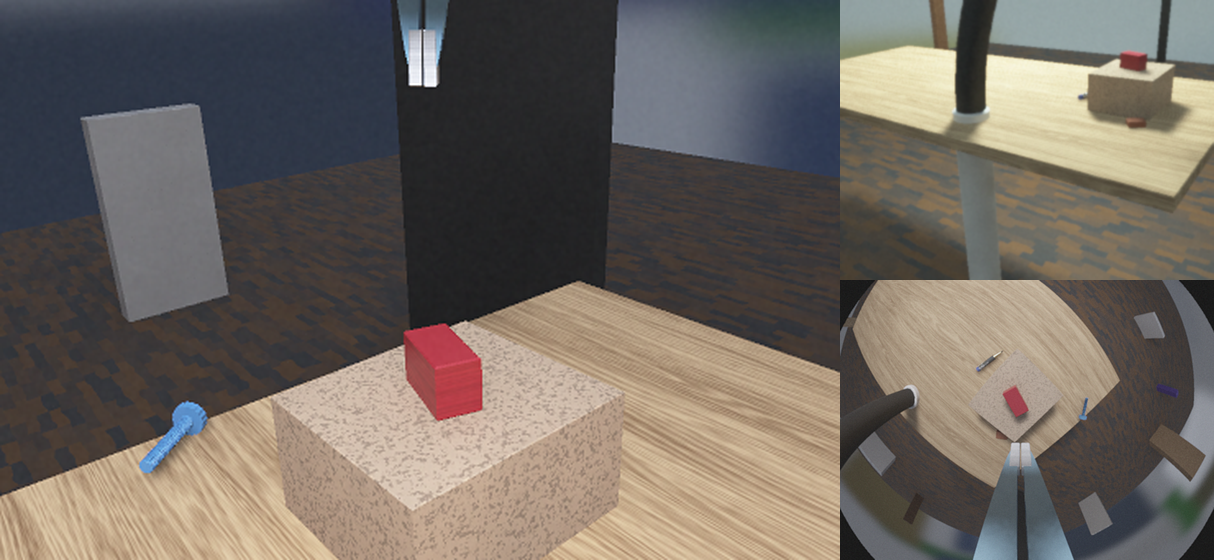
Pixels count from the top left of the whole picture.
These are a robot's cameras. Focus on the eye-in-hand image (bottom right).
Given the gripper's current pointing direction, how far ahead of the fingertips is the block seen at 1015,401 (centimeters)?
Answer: 16.3 cm ahead.
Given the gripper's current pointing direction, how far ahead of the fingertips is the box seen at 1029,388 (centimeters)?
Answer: 20.2 cm ahead.
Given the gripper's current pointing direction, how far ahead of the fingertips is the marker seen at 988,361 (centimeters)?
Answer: 27.3 cm ahead.
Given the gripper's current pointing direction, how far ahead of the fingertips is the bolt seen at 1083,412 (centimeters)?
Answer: 28.8 cm ahead.
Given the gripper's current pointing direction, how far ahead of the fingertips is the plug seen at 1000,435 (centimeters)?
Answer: 28.2 cm ahead.
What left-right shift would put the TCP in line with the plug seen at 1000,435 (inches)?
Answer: Something like 2.7 in left.
